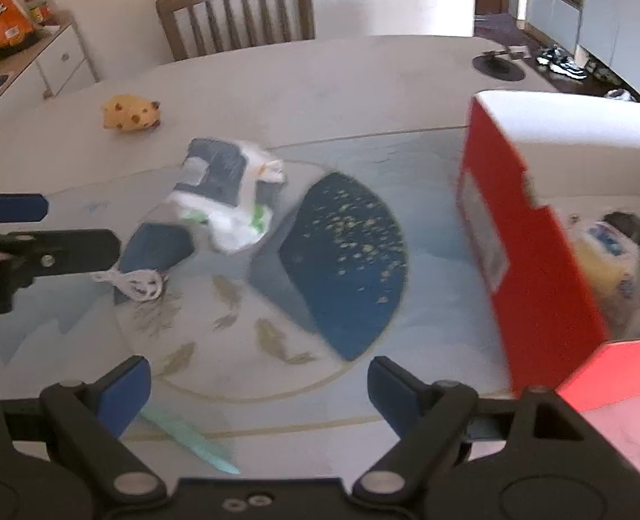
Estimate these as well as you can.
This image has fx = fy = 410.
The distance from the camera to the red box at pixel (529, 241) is 23 cm.
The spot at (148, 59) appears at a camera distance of 117 cm.
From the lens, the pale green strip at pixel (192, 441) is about 24 cm away.
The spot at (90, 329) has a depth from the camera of 30 cm.
